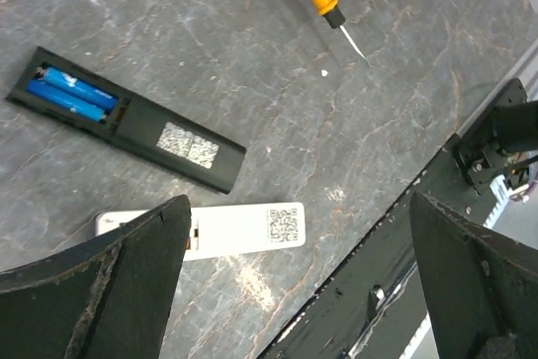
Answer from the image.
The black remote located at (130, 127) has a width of 3.8 cm.
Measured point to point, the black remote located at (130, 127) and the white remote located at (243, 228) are 10.5 cm apart.
